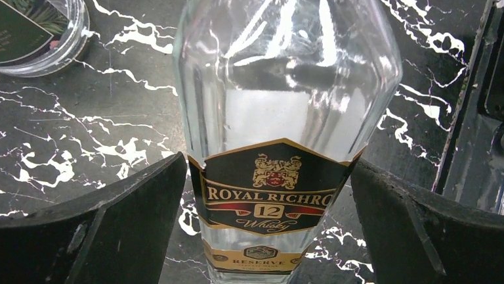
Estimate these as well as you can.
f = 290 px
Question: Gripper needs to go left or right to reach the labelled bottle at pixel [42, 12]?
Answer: left

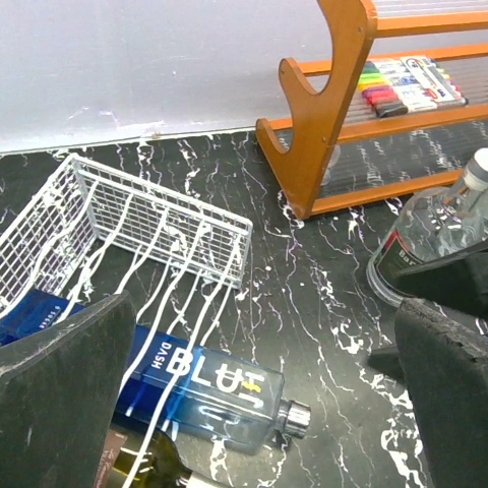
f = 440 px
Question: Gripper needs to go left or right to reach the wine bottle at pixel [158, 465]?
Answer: left

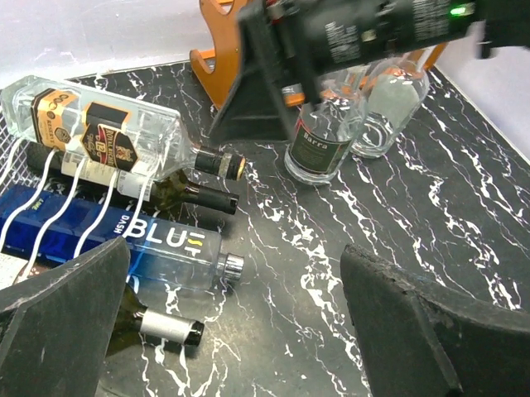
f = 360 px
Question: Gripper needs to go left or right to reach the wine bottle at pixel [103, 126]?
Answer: left

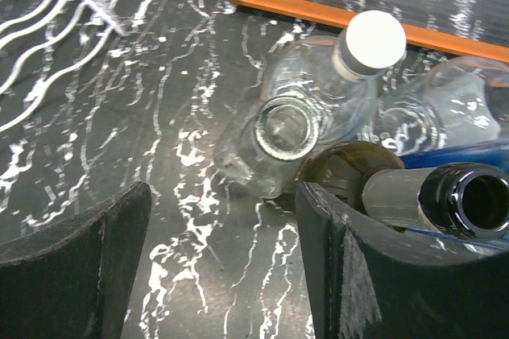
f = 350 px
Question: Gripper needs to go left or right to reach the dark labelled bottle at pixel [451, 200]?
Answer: right

